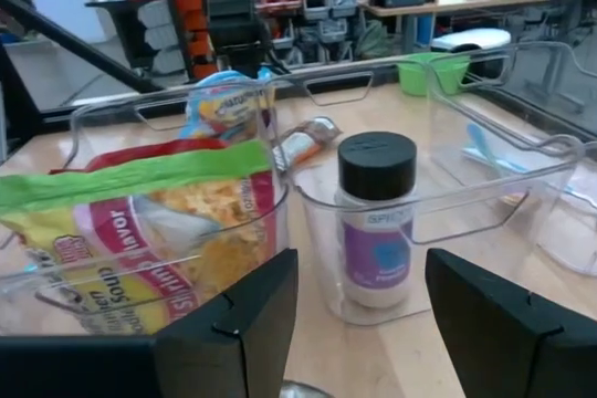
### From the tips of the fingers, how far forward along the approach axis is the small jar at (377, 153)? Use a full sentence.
Projected onto the approach axis, the distance from the fingertips to the small jar at (377, 153) comes to 9.7 cm.

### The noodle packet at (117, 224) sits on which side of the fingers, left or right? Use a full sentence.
Relative to my fingers, the noodle packet at (117, 224) is on my left.

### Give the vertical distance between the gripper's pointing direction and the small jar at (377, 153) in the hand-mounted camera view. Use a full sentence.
Looking through the wrist camera, the vertical separation between the gripper's forward line and the small jar at (377, 153) is 1.1 cm up.

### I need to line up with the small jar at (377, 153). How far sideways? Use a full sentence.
The lateral move that lines the hand up with the small jar at (377, 153) is 1.7 cm to the right.

